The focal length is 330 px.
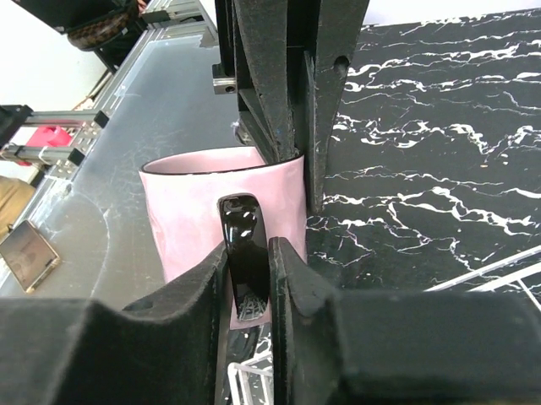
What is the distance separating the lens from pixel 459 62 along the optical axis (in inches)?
20.31

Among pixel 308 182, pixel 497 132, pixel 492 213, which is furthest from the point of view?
pixel 497 132

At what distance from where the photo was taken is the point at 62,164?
2.354ft

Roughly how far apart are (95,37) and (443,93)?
1.33 meters

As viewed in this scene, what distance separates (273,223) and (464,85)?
0.48m

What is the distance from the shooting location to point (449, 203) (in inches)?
16.21

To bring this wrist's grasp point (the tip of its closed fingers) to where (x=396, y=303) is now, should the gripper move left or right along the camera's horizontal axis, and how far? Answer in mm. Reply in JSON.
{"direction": "right", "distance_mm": 20}

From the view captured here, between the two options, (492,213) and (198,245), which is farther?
(492,213)

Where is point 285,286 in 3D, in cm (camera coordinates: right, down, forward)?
(0.4, 2.2, 8.9)

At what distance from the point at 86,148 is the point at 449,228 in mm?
722

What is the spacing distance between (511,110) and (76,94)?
2.55 metres

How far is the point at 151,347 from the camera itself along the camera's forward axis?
0.05 meters

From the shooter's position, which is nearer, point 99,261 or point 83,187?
point 99,261

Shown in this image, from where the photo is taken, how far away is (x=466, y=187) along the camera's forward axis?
1.361 ft

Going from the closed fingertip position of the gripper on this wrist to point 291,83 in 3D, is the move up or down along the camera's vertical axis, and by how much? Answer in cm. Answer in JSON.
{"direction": "up", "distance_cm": 7.7}

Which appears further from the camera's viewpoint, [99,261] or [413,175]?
[99,261]

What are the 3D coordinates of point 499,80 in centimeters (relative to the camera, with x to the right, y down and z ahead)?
(33.1, -18.2, 47.7)

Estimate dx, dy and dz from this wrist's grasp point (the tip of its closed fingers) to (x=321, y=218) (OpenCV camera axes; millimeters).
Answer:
(78, 2, 310)

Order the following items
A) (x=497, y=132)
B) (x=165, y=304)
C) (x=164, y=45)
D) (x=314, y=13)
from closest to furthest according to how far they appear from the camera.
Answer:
(x=165, y=304), (x=314, y=13), (x=497, y=132), (x=164, y=45)

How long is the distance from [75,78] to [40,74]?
0.24 meters

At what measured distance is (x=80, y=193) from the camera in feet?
2.18

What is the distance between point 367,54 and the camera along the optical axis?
59.2 centimetres

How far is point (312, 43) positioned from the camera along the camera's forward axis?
0.488 feet

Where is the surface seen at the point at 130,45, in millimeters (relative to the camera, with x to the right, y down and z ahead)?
(-585, -669, 1371)

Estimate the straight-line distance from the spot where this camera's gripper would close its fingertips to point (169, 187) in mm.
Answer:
45

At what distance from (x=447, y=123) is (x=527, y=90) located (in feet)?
0.37

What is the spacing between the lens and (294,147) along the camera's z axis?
0.17 m
